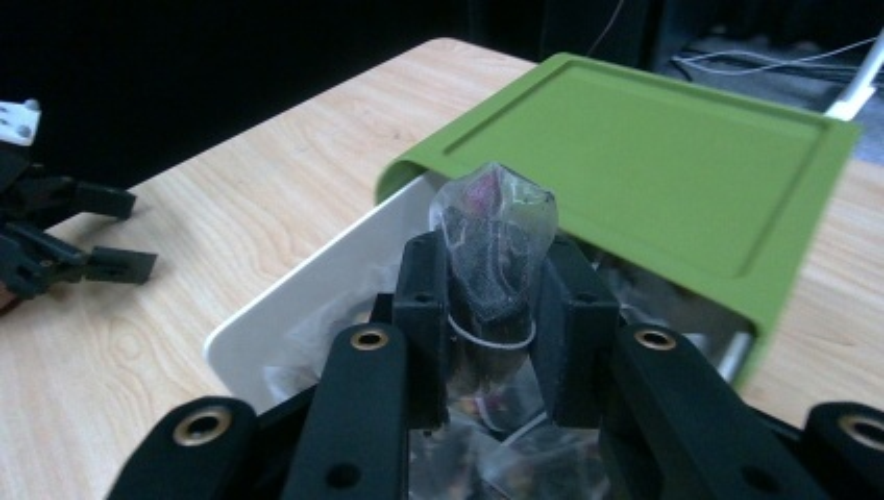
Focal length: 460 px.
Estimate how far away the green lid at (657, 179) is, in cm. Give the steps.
Actual size ≈ 13.6 cm
Edge pixels: (482, 103), (804, 244)
Apparent size = √((804 - 482)² + (244 - 103)²) = 352 px
Depth = focal length × actual size / apparent size = 460 × 13.6 / 352 = 17.8 cm
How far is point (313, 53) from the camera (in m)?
0.979
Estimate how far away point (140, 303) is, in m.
0.317
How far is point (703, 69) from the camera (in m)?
1.676
